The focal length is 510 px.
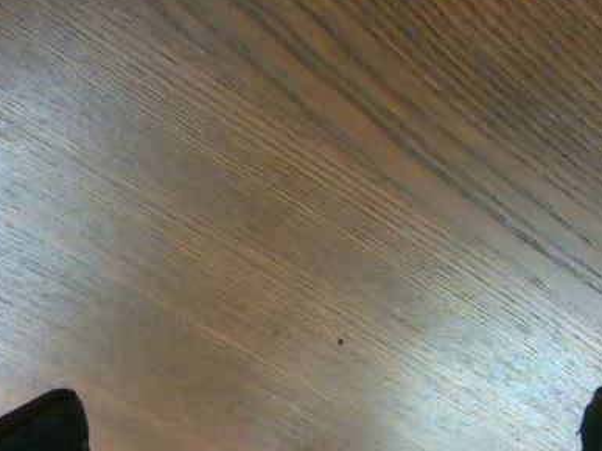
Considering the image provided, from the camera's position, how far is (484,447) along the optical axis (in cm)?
21.3

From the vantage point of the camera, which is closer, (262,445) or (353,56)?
(353,56)

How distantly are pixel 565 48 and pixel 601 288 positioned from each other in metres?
0.08

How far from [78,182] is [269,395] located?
0.390 feet

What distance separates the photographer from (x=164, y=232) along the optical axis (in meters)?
0.19

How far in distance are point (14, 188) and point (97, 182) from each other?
35mm

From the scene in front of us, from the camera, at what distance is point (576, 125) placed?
137 mm

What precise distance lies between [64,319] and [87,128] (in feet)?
0.32

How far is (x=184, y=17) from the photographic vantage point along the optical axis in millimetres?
148

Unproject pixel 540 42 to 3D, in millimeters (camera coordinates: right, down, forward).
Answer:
(63, -48, 128)

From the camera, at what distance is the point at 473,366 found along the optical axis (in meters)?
0.19

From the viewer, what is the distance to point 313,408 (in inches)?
8.81

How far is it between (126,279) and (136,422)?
9.4cm

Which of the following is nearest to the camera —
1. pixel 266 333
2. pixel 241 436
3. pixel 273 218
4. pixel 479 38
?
pixel 479 38

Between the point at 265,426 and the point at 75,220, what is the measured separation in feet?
0.41

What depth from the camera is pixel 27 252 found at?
211 millimetres

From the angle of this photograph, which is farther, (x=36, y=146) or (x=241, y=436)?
(x=241, y=436)

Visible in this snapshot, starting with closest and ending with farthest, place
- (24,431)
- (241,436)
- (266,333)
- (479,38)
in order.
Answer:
(24,431), (479,38), (266,333), (241,436)

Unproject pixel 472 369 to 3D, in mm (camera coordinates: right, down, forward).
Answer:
(67, 56, 191)

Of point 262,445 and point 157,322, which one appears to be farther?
point 262,445

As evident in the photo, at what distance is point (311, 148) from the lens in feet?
0.52

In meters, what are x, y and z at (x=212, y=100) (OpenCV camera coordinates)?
(-0.027, -0.038, 0.159)

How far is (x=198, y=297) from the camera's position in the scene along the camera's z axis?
20.3 cm
